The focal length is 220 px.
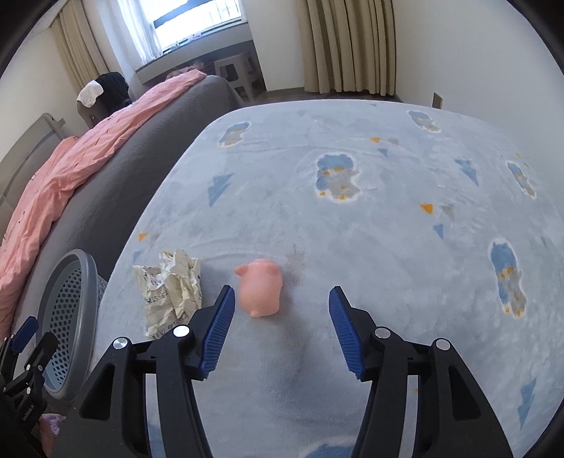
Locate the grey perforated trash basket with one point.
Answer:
(66, 303)

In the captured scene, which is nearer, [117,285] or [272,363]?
[272,363]

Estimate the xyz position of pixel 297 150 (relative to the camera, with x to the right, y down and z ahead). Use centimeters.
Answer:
(2.0, -11.7, 28.0)

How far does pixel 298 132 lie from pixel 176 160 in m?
0.465

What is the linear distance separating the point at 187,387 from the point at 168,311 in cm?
12.2

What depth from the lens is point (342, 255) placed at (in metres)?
0.180

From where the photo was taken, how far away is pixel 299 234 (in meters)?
0.201

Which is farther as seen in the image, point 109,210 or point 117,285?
point 109,210

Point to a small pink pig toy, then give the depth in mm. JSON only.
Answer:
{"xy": [261, 290], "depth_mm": 150}

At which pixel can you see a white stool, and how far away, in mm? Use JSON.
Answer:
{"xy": [239, 72], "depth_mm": 1486}

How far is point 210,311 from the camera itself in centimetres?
9.2

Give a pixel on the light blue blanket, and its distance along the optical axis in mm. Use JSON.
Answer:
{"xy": [352, 226], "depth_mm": 195}

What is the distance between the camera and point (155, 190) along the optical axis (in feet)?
1.738

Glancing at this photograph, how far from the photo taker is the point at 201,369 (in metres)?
0.061

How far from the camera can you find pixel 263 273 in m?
0.156

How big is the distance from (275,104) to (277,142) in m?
0.175

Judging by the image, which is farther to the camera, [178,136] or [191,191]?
[178,136]

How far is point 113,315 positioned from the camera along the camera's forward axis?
0.183 meters

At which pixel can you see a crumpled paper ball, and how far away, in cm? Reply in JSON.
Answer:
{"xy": [173, 282], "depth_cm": 15.3}

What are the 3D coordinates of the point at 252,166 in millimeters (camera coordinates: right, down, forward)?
(-40, -93, 276)

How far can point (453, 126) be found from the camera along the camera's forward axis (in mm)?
270

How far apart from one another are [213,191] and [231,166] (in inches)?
2.03

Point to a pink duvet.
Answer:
(71, 169)
